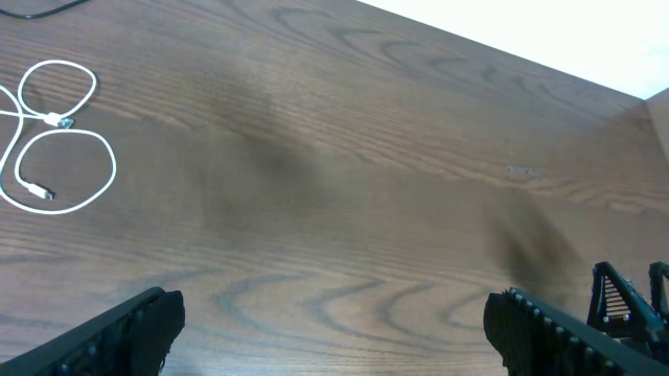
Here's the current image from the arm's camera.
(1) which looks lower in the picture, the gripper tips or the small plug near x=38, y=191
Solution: the gripper tips
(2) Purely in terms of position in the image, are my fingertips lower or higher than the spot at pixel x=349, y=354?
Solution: higher
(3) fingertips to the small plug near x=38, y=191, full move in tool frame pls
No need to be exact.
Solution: left by 0.33 m, down by 0.09 m and forward by 0.26 m
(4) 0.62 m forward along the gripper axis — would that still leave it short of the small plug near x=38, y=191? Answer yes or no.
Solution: no
